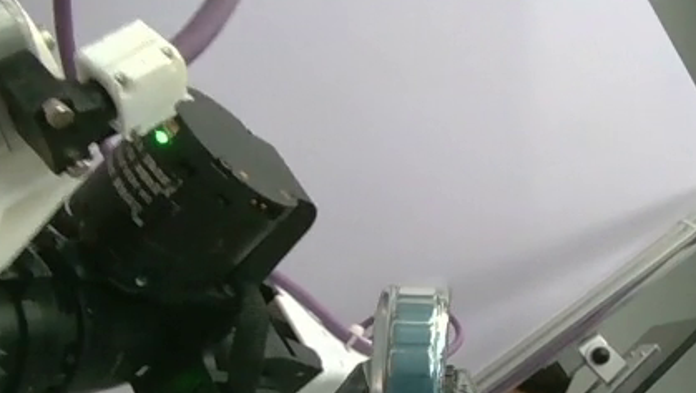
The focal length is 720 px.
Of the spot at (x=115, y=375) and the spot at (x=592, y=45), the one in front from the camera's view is the spot at (x=115, y=375).
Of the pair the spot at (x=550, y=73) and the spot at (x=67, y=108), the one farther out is the spot at (x=550, y=73).
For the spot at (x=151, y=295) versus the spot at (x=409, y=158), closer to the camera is the spot at (x=151, y=295).
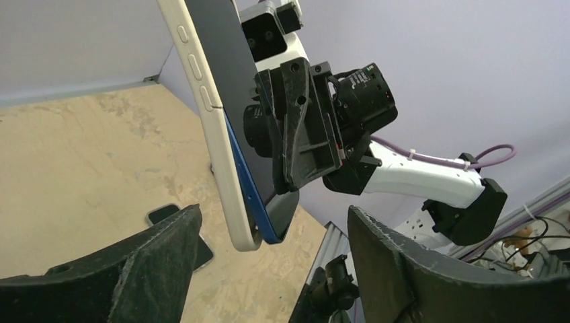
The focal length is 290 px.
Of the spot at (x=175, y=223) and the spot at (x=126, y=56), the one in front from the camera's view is the spot at (x=175, y=223).
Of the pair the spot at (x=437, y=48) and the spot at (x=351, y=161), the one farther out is the spot at (x=437, y=48).
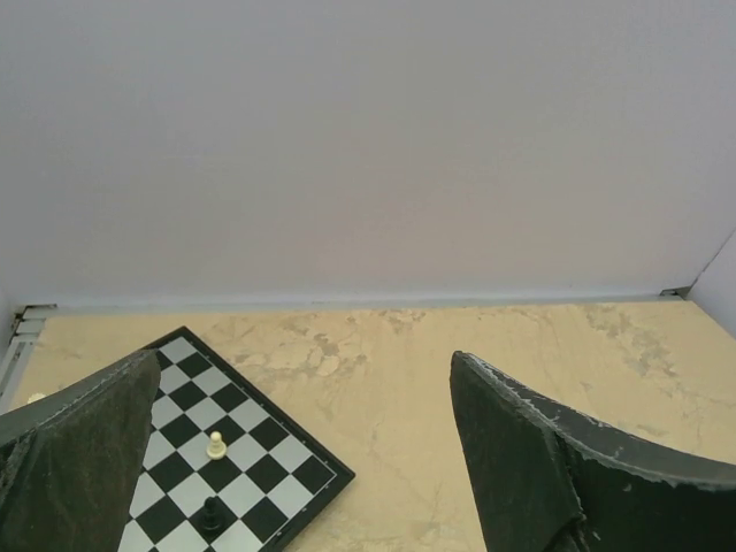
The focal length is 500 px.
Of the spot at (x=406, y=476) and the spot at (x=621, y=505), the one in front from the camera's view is the spot at (x=621, y=505).
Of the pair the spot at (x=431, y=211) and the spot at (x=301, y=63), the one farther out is the spot at (x=431, y=211).
